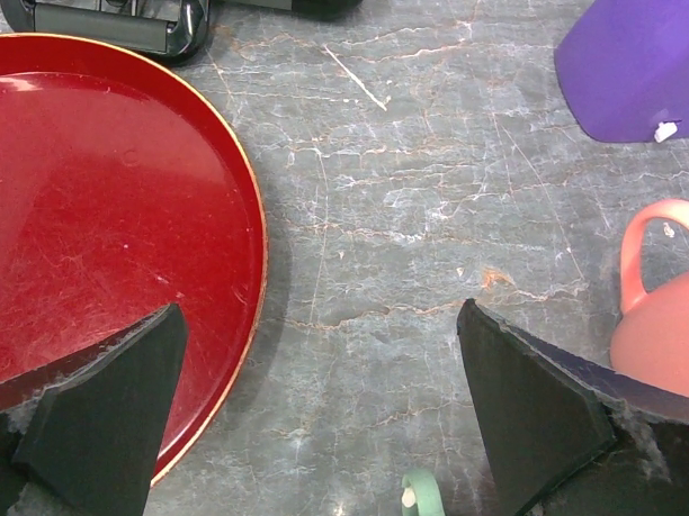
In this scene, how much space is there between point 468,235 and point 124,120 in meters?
0.232

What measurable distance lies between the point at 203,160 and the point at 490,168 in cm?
18.6

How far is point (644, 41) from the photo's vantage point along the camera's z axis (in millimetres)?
287

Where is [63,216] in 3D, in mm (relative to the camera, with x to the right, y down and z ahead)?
(-168, -25, 284)

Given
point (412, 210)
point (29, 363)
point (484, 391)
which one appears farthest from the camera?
point (412, 210)

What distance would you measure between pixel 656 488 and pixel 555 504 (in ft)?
0.100

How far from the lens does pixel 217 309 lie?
0.896ft

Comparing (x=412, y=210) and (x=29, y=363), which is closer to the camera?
(x=29, y=363)

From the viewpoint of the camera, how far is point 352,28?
1.164 ft

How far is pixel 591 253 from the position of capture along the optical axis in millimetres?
310

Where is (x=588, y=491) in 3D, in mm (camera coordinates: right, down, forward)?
(39, 38, 79)

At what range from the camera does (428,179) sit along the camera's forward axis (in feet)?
1.043

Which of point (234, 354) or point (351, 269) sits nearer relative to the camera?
point (234, 354)

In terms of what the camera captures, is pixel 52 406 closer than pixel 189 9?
Yes

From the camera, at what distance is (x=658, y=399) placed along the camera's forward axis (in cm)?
8.0

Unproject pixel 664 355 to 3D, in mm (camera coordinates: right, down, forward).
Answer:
(151, 46, 233)

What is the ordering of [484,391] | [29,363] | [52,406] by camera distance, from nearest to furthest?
1. [52,406]
2. [484,391]
3. [29,363]

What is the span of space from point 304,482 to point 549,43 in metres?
0.346

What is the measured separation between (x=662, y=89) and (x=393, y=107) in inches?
6.33

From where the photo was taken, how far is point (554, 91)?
1.150 ft

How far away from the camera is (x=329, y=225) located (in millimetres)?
301

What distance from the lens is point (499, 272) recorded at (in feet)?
0.984
